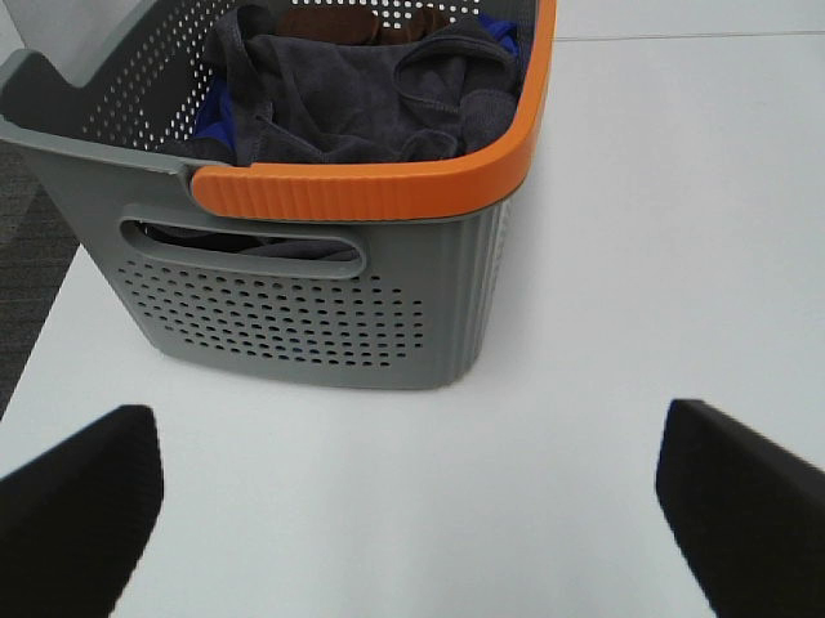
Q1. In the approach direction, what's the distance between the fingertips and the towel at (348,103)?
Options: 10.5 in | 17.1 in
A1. 17.1 in

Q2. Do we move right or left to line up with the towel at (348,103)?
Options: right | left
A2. left

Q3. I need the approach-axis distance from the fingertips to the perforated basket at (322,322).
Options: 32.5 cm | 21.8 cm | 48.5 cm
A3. 21.8 cm

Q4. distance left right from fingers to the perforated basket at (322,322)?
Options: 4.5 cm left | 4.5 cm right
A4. 4.5 cm left

